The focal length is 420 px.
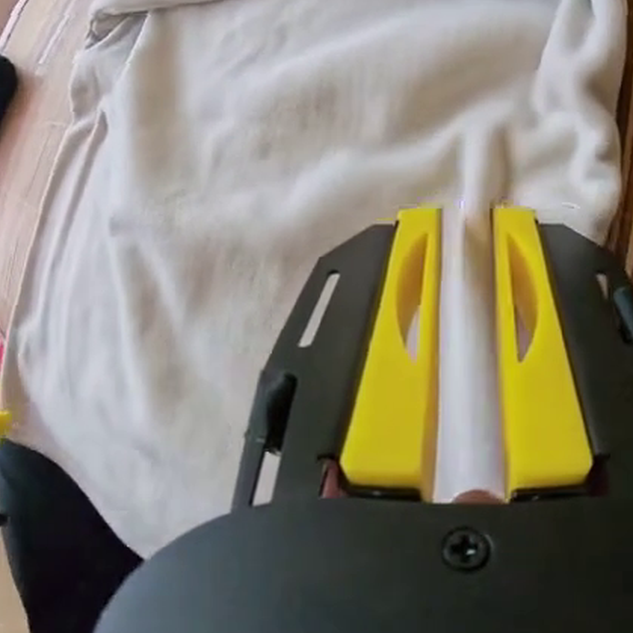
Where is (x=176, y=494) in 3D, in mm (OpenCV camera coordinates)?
(-104, 125, 293)

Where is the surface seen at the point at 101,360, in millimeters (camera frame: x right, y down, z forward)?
(-178, 41, 343)

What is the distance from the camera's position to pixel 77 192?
0.360m

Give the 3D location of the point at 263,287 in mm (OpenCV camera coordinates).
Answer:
(-31, -16, 251)

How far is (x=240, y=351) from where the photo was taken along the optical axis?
0.851 ft

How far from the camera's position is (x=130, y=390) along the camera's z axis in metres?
0.318

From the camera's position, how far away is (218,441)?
272 mm

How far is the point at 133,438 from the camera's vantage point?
314 mm

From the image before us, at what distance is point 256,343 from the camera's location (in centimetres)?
25.3

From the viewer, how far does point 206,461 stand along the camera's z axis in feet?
0.908

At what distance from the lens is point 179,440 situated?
0.287 m

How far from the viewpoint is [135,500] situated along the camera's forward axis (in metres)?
0.321
